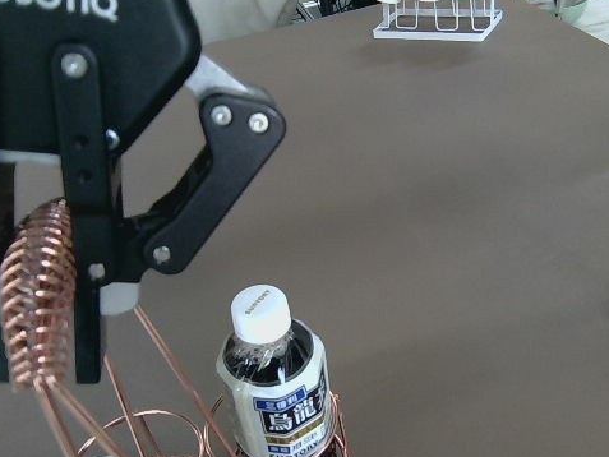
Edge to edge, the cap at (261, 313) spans 0.029 m.
